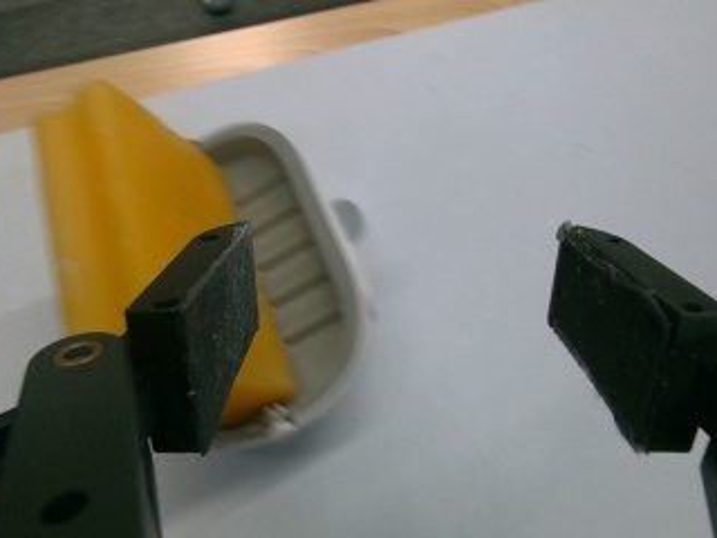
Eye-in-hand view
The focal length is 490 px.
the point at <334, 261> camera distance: 19.7 cm
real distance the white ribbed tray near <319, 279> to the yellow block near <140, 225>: 7.0 cm
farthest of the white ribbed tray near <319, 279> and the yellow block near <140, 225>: The white ribbed tray
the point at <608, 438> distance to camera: 21.5 cm
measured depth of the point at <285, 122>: 27.7 cm
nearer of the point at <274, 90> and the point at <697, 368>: The point at <697, 368>
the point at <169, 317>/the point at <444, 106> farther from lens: The point at <444, 106>
